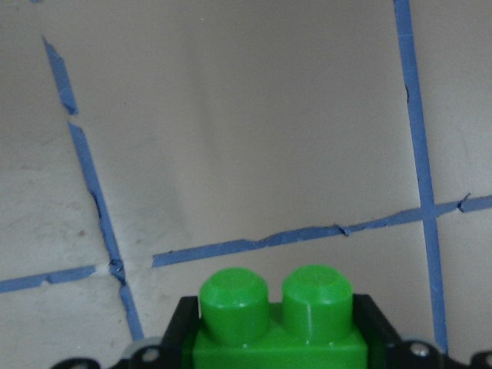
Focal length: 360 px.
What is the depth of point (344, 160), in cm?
25.8
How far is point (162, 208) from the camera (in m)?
0.268
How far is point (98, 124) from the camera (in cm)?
25.6
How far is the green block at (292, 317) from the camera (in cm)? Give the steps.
Real span ≈ 5.3 cm
Edges: (201, 317), (351, 317)
Span in the image = 351 - 201 = 150 px
Distance = focal length * real span / span in the image = 360 * 5.3 / 150 = 12.7 cm
